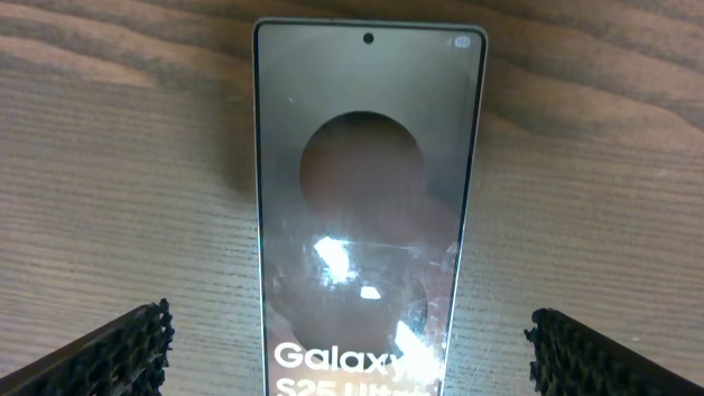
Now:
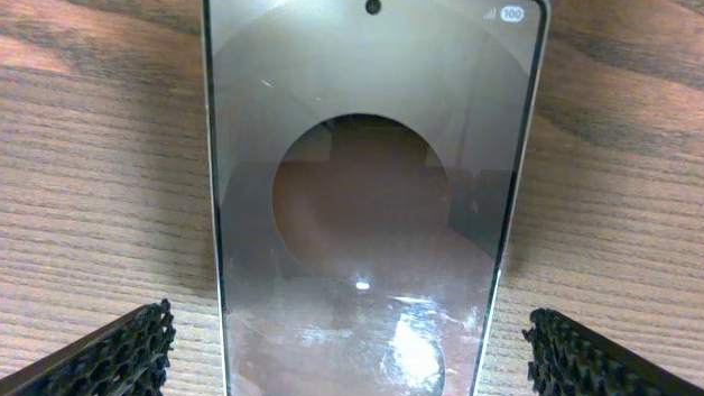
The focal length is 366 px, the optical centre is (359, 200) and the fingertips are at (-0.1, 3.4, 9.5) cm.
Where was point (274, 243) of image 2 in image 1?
[300, 208]
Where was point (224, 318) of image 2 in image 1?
[262, 264]
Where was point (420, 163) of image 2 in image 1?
[405, 146]
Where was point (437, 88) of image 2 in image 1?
[414, 93]
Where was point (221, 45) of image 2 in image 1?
[265, 67]
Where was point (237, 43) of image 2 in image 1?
[276, 65]
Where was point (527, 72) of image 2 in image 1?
[475, 82]
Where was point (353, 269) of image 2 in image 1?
[358, 226]
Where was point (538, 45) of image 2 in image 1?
[481, 63]
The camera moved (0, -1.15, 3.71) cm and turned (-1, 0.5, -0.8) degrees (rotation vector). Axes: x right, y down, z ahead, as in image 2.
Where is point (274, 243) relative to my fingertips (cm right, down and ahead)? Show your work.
In image 1: (300, 208)
Lens distortion: small
Corrected for the turn = (300, 208) rotated by (1, -0.5, 0.8) degrees = (297, 201)
Parallax in y = 201 − 243 = -42 px
Pixels from centre = 201 − 200 = 1 px
Depth = (focal length × move down − pixels from centre × move ahead) ÷ parallax = (366 × (-1.15) − 1 × 3.71) ÷ (-42) = (-420.9 − 3.71) ÷ (-42) = -424.61 ÷ (-42) = 10.1 cm
Right of the camera = (x − centre x) × depth ÷ focal length = (274 − 359) × 10.1 ÷ 366 = -2.3 cm
Down from the camera = (y − centre y) × depth ÷ focal length = (243 − 200) × 10.1 ÷ 366 = 1.2 cm
Offset = (right, down, depth) − fingertips = (-2.3, 1.2, 10.1) − (-0.1, 3.4, 9.5) = (-2.2, -2.2, 0.6) cm
Between the fingers? maybe
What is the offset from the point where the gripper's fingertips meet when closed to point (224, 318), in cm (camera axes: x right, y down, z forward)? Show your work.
In image 1: (262, 264)
Lens distortion: small
Corrected for the turn = (262, 264) rotated by (1, -0.5, 0.8) degrees = (258, 256)
Parallax in y = 256 − 318 = -62 px
Pixels from centre = 256 − 200 = 56 px
Depth = (focal length × move down − pixels from centre × move ahead) ÷ parallax = (366 × (-1.15) − 56 × 3.71) ÷ (-62) = (-420.9 − 207.76) ÷ (-62) = -628.66 ÷ (-62) = 10.1 cm
Right of the camera = (x − centre x) × depth ÷ focal length = (224 − 359) × 10.1 ÷ 366 = -3.7 cm
Down from the camera = (y − centre y) × depth ÷ focal length = (318 − 200) × 10.1 ÷ 366 = 3.3 cm
Offset = (right, down, depth) − fingertips = (-3.7, 3.3, 10.1) − (-0.1, 3.4, 9.5) = (-3.6, -0.1, 0.6) cm
Between the fingers? maybe
